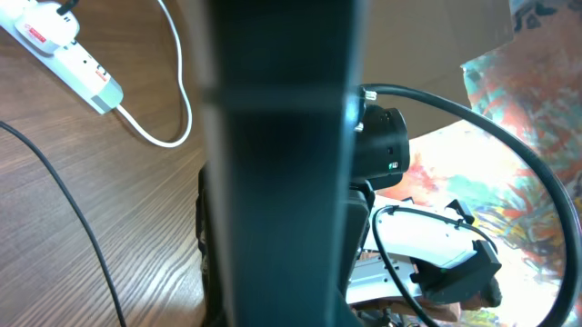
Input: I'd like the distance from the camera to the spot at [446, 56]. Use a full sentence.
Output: From the look of it, the spot at [446, 56] is 31.8 inches from the camera.
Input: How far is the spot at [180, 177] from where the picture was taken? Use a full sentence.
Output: In camera coordinates, the spot at [180, 177] has a depth of 22.8 inches.
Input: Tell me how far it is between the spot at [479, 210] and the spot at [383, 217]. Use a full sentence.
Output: The Euclidean distance from the spot at [479, 210] to the spot at [383, 217] measures 104.5 inches.
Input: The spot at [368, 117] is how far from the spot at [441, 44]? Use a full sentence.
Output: The distance from the spot at [441, 44] to the spot at [368, 117] is 28.5 inches.
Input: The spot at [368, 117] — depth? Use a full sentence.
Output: The distance from the camera to the spot at [368, 117] is 9.2 inches.
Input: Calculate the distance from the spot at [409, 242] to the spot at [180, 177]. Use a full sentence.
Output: The distance separating the spot at [409, 242] and the spot at [180, 177] is roughly 17.1 inches.
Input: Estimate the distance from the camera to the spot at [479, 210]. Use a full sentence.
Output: From the viewpoint of this photo, the spot at [479, 210] is 97.8 inches away.
